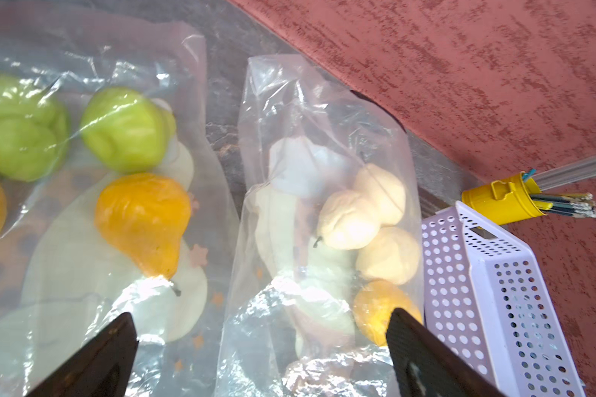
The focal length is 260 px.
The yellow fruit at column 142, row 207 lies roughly 14.2 cm from the fingertips.
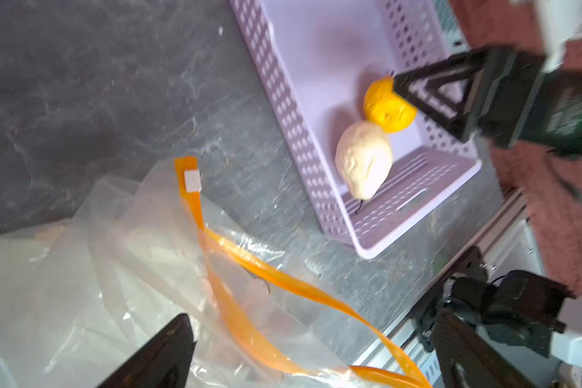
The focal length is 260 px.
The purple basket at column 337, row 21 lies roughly 38.4 cm from the fingertips.
